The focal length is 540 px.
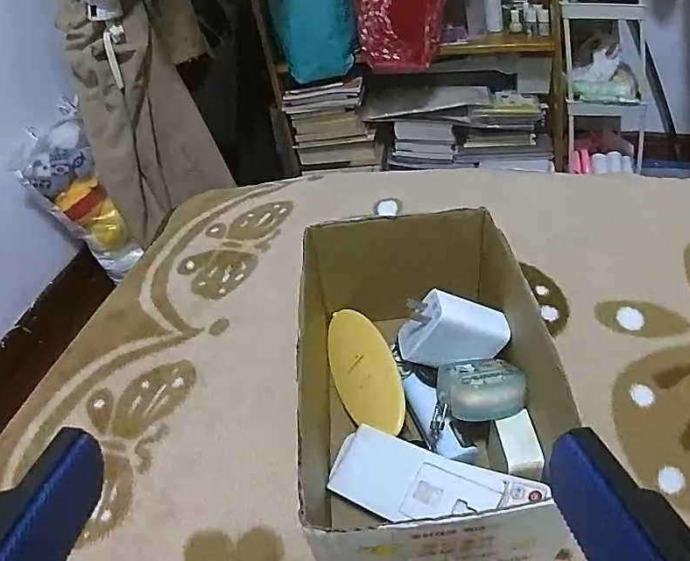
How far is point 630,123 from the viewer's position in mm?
1358

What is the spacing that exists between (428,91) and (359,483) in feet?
3.66

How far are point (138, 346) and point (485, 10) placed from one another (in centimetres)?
107.8

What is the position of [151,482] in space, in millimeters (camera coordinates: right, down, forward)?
(-149, 158, 382)

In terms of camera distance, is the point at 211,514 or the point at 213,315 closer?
the point at 211,514

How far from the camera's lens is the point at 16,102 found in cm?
112.4

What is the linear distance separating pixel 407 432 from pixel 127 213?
107.9 cm

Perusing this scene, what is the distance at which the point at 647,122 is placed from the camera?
1.36 metres

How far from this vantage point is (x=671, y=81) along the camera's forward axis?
1263 mm

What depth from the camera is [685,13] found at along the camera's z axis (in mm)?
1128

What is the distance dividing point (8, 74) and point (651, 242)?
1.38m

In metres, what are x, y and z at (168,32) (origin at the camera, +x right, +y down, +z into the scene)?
(-0.405, -0.574, 1.114)

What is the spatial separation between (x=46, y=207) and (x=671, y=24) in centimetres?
171.9

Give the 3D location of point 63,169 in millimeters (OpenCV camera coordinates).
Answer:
(-666, -264, 1143)

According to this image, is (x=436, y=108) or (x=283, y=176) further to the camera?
(x=283, y=176)

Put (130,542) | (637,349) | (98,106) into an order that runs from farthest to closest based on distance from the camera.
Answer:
(98,106), (637,349), (130,542)

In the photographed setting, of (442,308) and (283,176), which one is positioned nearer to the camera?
(442,308)

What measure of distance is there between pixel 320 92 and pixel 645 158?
38.66 inches

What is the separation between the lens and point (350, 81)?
121.3cm

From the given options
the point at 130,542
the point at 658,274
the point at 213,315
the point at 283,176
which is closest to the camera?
the point at 130,542

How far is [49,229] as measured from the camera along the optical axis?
1267 millimetres

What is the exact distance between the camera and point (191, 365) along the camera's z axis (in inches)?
19.06

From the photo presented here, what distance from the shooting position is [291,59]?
1.16 m
